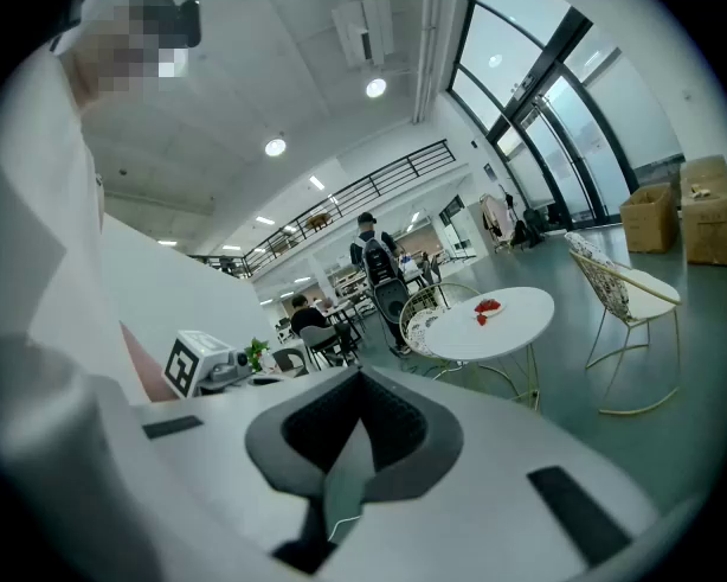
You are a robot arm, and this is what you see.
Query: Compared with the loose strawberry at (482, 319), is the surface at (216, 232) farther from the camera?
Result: yes
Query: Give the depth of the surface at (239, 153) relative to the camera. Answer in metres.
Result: approximately 3.684 metres
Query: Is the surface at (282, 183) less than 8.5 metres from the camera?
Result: yes
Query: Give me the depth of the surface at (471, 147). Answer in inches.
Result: approximately 132.2 inches
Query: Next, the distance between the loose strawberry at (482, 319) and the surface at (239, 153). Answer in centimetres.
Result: approximately 645.5 centimetres
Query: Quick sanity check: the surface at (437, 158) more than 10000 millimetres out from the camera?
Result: no
